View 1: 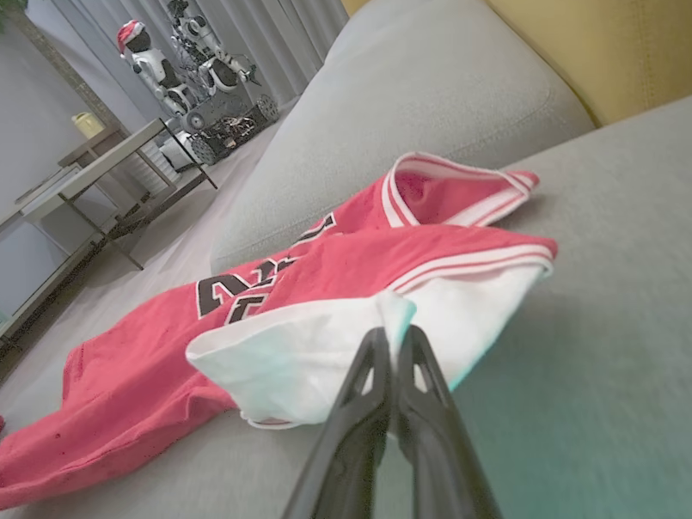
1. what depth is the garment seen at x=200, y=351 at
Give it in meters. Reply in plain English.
The garment seen at x=200, y=351 sits about 0.163m away.
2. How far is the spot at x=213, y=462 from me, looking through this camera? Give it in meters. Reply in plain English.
Around 0.221m.
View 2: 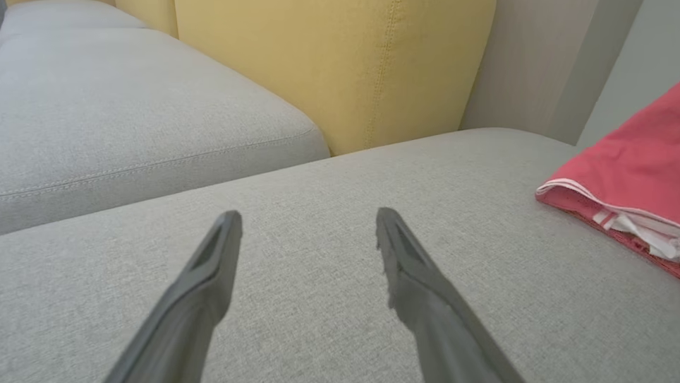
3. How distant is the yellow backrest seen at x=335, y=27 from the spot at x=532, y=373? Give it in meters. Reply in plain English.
It comes to 0.587m.
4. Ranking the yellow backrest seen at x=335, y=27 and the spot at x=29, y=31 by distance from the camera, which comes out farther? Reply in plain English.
The spot at x=29, y=31, by depth.
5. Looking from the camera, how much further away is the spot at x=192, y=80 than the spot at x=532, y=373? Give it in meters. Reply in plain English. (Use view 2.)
About 0.458m.
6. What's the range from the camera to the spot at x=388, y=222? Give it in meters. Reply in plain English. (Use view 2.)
Close to 0.097m.
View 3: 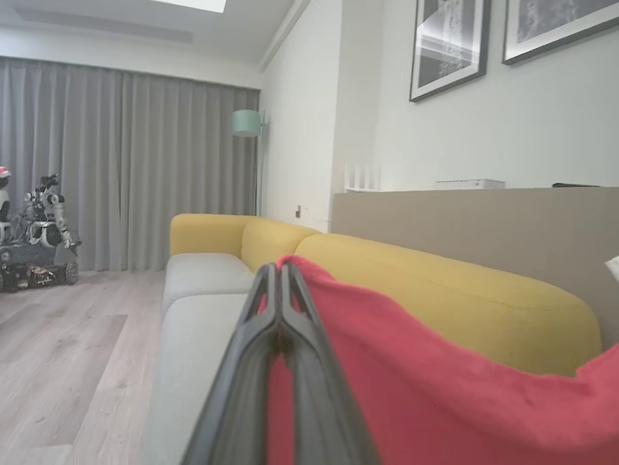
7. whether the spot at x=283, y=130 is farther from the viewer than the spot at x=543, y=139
yes
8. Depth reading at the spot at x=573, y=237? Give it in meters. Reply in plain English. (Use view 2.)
Around 0.332m.
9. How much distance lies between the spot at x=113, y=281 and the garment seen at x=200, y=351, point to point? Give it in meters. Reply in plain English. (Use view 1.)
The distance is about 2.379m.
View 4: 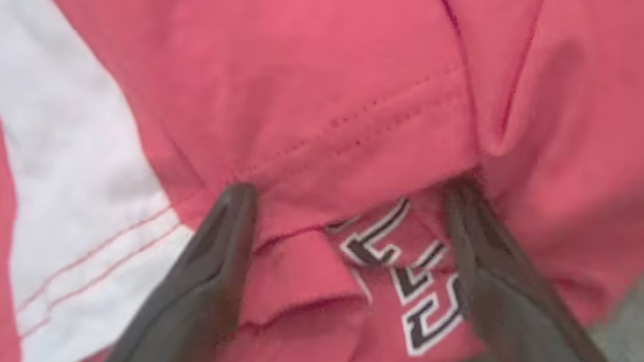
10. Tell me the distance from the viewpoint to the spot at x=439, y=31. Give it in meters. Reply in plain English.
About 0.092m.
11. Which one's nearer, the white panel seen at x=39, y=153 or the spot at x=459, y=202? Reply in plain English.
The spot at x=459, y=202 is in front.
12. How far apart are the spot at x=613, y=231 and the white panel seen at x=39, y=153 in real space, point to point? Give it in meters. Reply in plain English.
I'd say 0.130m.
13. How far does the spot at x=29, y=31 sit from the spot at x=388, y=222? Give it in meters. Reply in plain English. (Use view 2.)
The distance is about 1.513m.
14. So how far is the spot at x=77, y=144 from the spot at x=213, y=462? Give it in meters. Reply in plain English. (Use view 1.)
I get 3.666m.
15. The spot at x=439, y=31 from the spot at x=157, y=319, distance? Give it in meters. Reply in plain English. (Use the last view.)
That's roughly 0.071m.
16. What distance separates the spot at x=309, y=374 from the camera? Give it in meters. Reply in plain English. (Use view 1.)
Maybe 0.148m.
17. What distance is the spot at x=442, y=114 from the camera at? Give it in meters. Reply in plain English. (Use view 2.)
It's 0.722m away.
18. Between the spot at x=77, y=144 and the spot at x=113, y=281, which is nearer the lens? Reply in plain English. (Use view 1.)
The closer one is the spot at x=113, y=281.
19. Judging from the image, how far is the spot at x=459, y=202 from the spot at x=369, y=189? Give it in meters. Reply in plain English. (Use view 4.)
About 0.017m.
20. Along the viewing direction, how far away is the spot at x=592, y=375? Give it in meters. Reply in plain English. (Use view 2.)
Maybe 0.212m.
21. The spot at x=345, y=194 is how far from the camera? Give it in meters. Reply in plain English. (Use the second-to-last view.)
The camera is 1.799m from the spot at x=345, y=194.
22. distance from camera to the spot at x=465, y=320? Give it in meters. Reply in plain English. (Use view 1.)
It's about 0.141m away.
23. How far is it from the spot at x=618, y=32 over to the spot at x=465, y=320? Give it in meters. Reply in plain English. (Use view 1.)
The distance is about 0.402m.
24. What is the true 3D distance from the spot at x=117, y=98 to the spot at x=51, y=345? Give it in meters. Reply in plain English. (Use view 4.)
roughly 0.056m
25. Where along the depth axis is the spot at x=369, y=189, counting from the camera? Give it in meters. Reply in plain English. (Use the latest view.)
The camera is 0.093m from the spot at x=369, y=189.
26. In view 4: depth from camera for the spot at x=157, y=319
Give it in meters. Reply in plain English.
Roughly 0.073m.
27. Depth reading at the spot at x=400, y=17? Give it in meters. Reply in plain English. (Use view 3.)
Maybe 1.835m.
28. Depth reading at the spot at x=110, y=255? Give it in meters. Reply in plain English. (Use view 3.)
3.192m from the camera.
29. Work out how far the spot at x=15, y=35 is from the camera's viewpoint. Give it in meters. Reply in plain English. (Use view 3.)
I'd say 2.672m.
